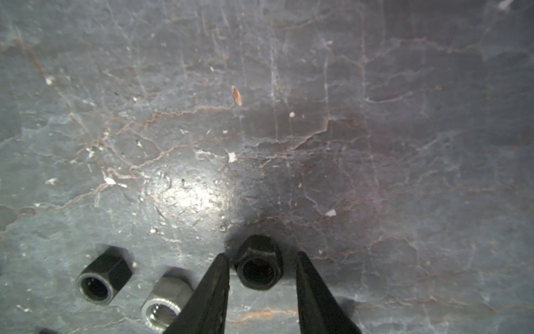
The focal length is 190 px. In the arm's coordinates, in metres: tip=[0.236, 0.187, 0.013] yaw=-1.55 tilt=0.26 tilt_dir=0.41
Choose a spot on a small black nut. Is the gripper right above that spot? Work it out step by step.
Small black nut: at (258, 261)
Spot straight below the gripper: (260, 266)
Offset right in the image: about -0.001 m
Offset up in the image: about 0.002 m
Image right, in the arm's axes = (cos(yaw), sin(yaw)) = (cos(-1.55), sin(-1.55)) = (0.021, -1.000)
Image up, in the arm's axes = (-sin(yaw), cos(yaw)) = (1.000, 0.021)
Move = offset right * image right + offset up * image up = -0.001 * (0.021, -1.000) + 0.002 * (1.000, 0.021) = (0.002, 0.001) m
Target = tip + move = (0.236, 0.187) + (0.002, 0.001) = (0.238, 0.188) m
Distance to move = sqrt(0.002^2 + 0.001^2) = 0.002 m
Lined up (within 0.02 m)? 0.002 < 0.02, so yes
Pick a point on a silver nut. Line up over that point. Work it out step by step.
Silver nut: at (167, 298)
Spot straight below the gripper: (260, 266)
Offset right in the image: about -0.047 m
Offset up in the image: about -0.016 m
Image right, in the arm's axes = (cos(yaw), sin(yaw)) = (cos(-1.55), sin(-1.55)) = (0.021, -1.000)
Image up, in the arm's axes = (-sin(yaw), cos(yaw)) = (1.000, 0.021)
Move = offset right * image right + offset up * image up = -0.047 * (0.021, -1.000) + (-0.016) * (1.000, 0.021) = (-0.017, 0.047) m
Target = tip + move = (0.236, 0.187) + (-0.017, 0.047) = (0.219, 0.234) m
Distance to move = sqrt((-0.017)^2 + 0.047^2) = 0.050 m
Lined up before the move (within 0.02 m)? 0.050 >= 0.02, so no
